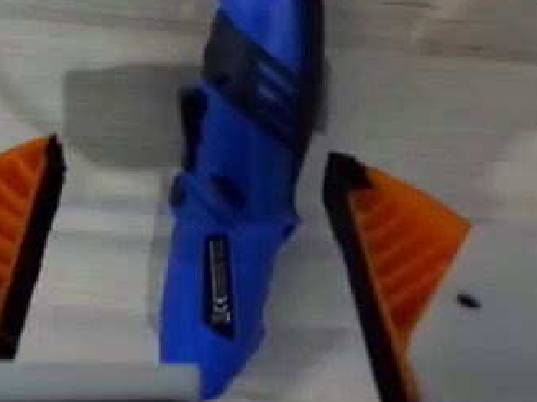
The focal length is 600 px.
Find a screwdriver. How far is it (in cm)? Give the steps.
Location: (240, 184)
Edges: (182, 164), (296, 183)
Size in the image = √((296 - 182)² + (183 - 164)²) = 116 px
Physical size ≈ 4.6 cm
Depth = focal length × physical size / size in the image = 600 × 4.6 / 116 = 23.8 cm
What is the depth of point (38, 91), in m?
0.264
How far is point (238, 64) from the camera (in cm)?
22.2
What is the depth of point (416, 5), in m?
0.245
